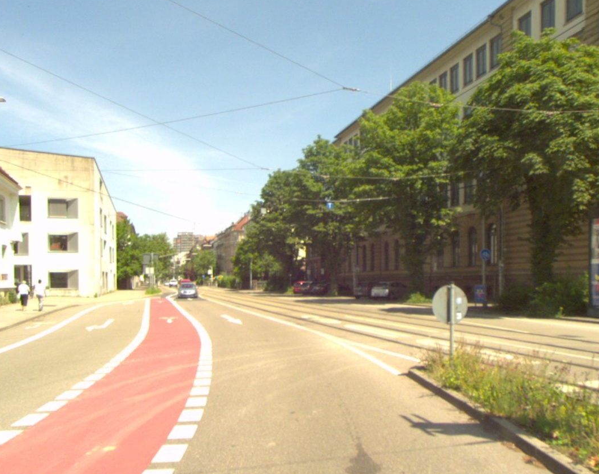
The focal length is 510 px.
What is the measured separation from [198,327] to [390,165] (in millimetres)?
20138

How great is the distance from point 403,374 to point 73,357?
8.11m

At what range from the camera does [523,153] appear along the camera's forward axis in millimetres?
20737

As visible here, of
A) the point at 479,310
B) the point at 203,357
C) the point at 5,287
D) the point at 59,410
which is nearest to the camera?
the point at 59,410

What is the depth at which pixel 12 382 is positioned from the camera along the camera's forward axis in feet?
29.8

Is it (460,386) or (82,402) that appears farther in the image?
(82,402)

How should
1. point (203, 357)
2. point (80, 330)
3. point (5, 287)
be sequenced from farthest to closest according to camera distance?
point (5, 287), point (80, 330), point (203, 357)

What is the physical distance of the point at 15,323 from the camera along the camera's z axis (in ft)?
70.0

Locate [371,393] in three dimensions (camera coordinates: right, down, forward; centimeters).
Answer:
(108, 232, 740)

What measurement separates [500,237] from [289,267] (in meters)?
34.7

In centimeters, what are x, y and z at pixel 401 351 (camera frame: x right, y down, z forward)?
(241, 267, 1172)

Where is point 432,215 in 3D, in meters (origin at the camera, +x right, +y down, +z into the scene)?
(8.71, -1.29, 33.56)

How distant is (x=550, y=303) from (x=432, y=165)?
38.1 ft

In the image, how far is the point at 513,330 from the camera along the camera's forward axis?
53.5 feet

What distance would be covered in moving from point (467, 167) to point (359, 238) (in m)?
26.9

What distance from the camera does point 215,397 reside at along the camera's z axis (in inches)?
293

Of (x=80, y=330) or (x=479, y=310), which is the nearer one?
(x=80, y=330)

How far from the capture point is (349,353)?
37.8ft

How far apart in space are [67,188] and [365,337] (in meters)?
43.9

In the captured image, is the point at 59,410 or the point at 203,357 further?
the point at 203,357

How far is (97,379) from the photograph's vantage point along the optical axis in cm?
917

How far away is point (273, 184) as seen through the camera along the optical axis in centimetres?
6423

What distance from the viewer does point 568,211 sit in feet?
70.3
